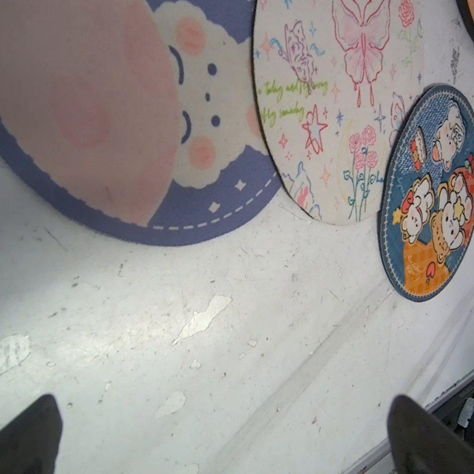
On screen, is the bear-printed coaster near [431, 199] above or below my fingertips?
above
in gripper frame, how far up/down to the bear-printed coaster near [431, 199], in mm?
down by 22mm
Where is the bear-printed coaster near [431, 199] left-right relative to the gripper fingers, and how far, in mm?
right by 180mm
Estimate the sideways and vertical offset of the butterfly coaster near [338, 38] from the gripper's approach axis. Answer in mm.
right by 67mm; up by 96mm
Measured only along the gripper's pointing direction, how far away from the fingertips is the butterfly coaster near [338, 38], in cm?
approx. 17.0cm
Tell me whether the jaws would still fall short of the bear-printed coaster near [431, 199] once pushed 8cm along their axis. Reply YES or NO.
YES
